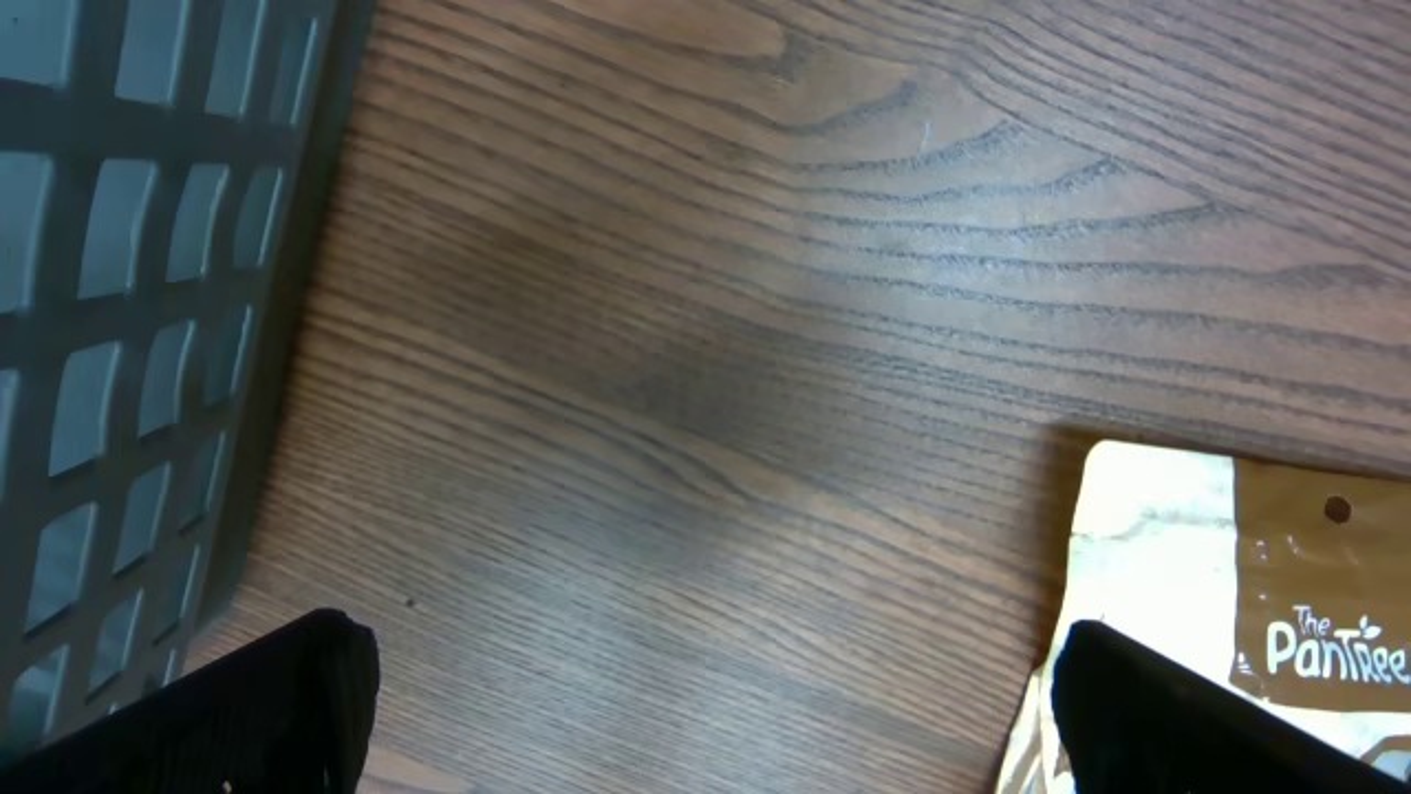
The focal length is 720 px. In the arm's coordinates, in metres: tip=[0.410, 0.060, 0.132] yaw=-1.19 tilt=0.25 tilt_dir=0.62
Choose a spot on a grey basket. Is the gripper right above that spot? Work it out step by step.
Grey basket: at (173, 106)
Where the gripper would land: (731, 413)
Offset right in the image ~ -0.102 m
Offset up in the image ~ 0.077 m
Image right, in the arm's axes = (cos(yaw), sin(yaw)) = (cos(-1.19), sin(-1.19)) = (0.372, -0.928)
Image up, in the arm's axes = (-sin(yaw), cos(yaw)) = (0.928, 0.372)
Move = offset right * image right + offset up * image up = -0.102 * (0.372, -0.928) + 0.077 * (0.928, 0.372) = (0.034, 0.123) m
Target = tip + move = (0.410, 0.060) + (0.034, 0.123) = (0.444, 0.183) m
Distance to move = sqrt(0.034**2 + 0.123**2) = 0.128 m
Lined up (within 0.02 m)? 0.128 >= 0.02, so no
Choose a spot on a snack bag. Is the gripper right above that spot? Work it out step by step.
Snack bag: at (1242, 554)
Where the gripper would land: (731, 413)
Offset right in the image ~ 0.144 m
Offset up in the image ~ -0.030 m
Image right, in the arm's axes = (cos(yaw), sin(yaw)) = (cos(-1.19), sin(-1.19)) = (0.372, -0.928)
Image up, in the arm's axes = (-sin(yaw), cos(yaw)) = (0.928, 0.372)
Move = offset right * image right + offset up * image up = 0.144 * (0.372, -0.928) + (-0.030) * (0.928, 0.372) = (0.026, -0.145) m
Target = tip + move = (0.410, 0.060) + (0.026, -0.145) = (0.436, -0.085) m
Distance to move = sqrt(0.026**2 + (-0.145)**2) = 0.147 m
Lined up (within 0.02 m)? 0.147 >= 0.02, so no
